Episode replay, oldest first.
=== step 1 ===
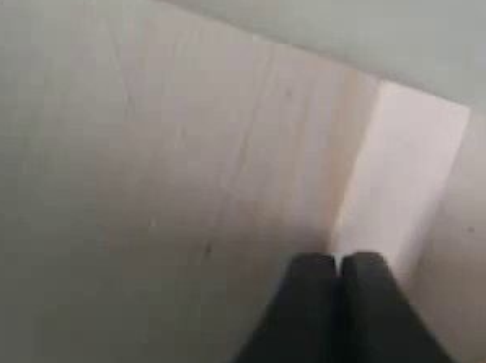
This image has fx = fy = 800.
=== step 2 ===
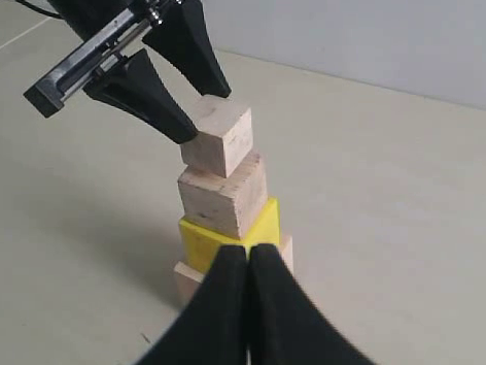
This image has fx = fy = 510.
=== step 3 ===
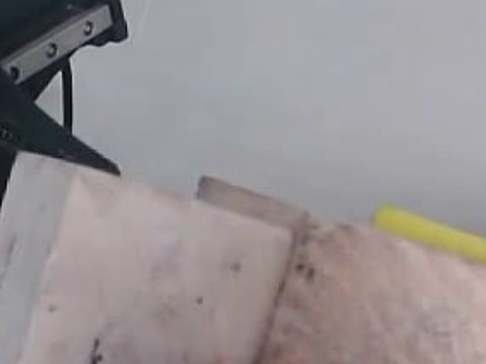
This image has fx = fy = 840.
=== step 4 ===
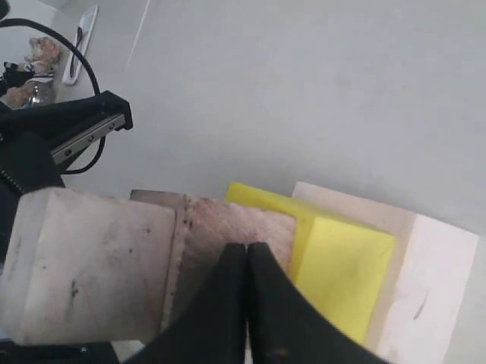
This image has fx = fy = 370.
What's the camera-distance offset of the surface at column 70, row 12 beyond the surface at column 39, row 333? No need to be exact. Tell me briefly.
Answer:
By about 1274 millimeters.
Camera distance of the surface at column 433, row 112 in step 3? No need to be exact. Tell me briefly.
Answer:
It's roughly 412 millimeters from the lens.
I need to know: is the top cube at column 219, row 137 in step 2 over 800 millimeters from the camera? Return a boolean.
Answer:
False
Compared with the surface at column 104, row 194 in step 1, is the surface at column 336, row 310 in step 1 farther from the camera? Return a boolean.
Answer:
False
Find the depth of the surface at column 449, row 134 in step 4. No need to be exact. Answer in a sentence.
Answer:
The surface at column 449, row 134 in step 4 sits about 250 millimeters away.
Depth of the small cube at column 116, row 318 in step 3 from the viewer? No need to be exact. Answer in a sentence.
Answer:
The camera is 127 millimeters from the small cube at column 116, row 318 in step 3.
